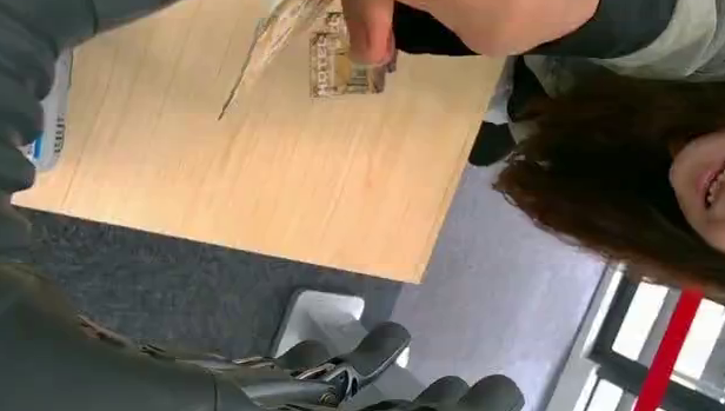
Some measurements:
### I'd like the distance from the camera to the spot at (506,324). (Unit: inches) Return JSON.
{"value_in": 99.9}

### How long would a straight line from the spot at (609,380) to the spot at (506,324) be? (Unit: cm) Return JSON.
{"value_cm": 133.3}

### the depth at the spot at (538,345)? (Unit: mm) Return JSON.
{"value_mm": 2897}

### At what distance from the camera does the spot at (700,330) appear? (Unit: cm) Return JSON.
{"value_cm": 289.8}

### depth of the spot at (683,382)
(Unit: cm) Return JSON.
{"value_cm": 288.4}

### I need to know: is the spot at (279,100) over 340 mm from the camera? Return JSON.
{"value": true}

